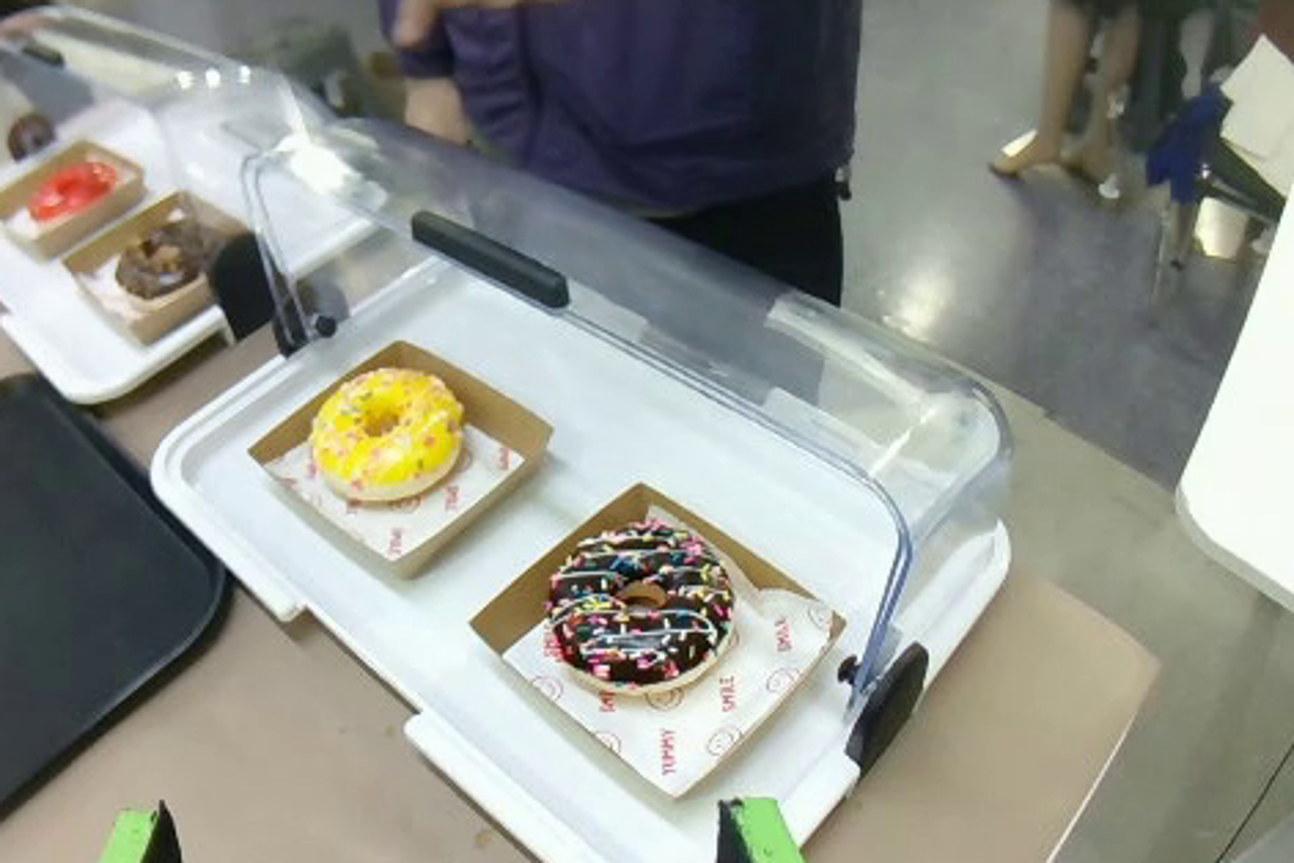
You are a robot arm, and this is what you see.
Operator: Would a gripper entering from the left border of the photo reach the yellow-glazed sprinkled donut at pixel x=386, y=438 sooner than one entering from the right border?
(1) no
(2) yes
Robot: 2
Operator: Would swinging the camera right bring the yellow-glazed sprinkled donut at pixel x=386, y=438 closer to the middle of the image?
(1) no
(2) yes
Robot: 1
